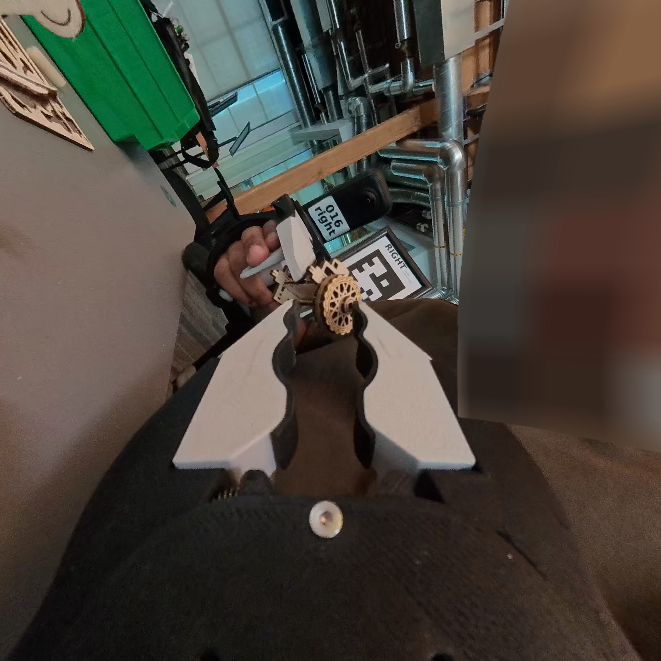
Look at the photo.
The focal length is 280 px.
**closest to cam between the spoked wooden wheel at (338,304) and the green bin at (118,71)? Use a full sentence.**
Between the spoked wooden wheel at (338,304) and the green bin at (118,71), the one more in the foreground is the spoked wooden wheel.

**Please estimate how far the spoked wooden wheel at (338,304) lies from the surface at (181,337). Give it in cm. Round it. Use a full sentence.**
Measured point to point, the spoked wooden wheel at (338,304) and the surface at (181,337) are 169 cm apart.

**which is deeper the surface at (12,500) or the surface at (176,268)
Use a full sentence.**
Depth comparison of the surface at (12,500) and the surface at (176,268): the farther is the surface at (176,268).

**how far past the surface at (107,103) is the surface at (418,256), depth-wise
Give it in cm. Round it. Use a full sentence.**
The extra depth of the surface at (418,256) over the surface at (107,103) is 302 cm.

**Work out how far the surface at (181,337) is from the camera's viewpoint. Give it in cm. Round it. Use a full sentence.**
Relative to the camera, the surface at (181,337) sits at a depth of 160 cm.

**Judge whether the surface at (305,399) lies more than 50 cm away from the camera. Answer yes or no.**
No

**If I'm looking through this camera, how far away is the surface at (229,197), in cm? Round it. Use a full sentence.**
Relative to the camera, the surface at (229,197) sits at a depth of 182 cm.

